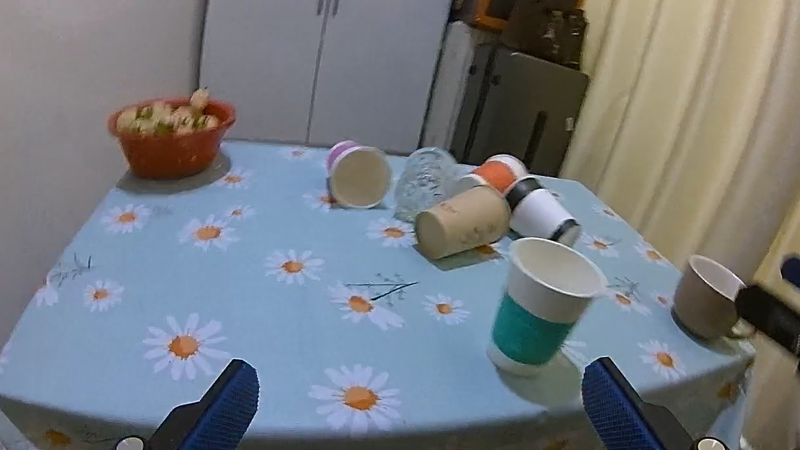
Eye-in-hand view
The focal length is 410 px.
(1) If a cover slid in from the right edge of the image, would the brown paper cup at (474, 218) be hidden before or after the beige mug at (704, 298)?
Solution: after
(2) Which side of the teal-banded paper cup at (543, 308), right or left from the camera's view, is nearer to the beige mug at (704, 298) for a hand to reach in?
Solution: right
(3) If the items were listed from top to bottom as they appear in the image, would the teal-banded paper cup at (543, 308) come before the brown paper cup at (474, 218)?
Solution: no
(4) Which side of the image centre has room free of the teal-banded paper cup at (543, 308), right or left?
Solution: left
